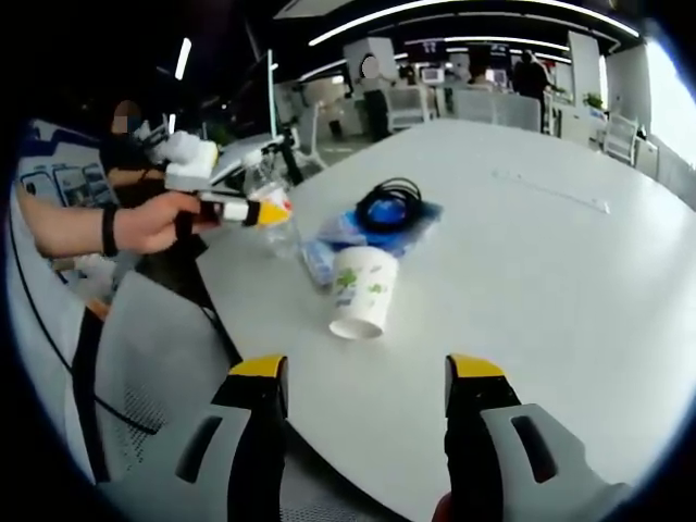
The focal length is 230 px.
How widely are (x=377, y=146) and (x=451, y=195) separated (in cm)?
44.2

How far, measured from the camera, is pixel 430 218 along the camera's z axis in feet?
1.070

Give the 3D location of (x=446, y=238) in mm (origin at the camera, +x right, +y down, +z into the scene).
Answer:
(126, -23, 318)

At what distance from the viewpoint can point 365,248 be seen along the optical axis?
0.243 m

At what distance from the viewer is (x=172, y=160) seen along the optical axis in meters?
0.194

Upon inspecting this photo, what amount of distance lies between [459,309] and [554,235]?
21.9 centimetres

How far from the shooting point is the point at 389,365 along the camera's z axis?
0.203 metres

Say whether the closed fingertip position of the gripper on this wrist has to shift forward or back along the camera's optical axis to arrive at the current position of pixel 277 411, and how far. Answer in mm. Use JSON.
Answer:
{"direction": "back", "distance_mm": 57}

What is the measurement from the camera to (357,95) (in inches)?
128.69

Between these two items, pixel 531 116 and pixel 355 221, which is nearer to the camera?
pixel 355 221

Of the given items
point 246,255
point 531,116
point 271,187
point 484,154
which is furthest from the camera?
point 531,116

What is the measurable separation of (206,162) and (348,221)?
0.688 ft

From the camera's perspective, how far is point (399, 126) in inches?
93.81

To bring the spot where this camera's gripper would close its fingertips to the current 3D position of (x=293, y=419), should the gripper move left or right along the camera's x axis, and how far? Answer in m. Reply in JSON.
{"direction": "left", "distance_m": 0.075}

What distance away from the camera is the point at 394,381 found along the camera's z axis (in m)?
0.190

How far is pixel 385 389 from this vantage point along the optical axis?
18.5 centimetres

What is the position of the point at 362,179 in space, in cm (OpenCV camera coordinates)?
(0.9, -17.9, 53.6)

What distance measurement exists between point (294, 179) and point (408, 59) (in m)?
3.412

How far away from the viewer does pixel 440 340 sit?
0.209 meters

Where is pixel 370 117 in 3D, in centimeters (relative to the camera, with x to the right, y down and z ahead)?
(17.2, -210.7, 312.1)

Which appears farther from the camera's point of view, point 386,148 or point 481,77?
point 481,77

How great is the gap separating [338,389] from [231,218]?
0.769 ft

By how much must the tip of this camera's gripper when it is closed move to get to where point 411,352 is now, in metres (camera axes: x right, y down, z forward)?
(0.040, 0.041, 0.080)

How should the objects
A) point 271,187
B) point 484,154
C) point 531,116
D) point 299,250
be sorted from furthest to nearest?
1. point 531,116
2. point 484,154
3. point 299,250
4. point 271,187

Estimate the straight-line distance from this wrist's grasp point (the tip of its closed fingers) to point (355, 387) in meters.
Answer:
0.098

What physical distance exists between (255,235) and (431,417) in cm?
45.1

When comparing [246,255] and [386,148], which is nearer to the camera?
[246,255]
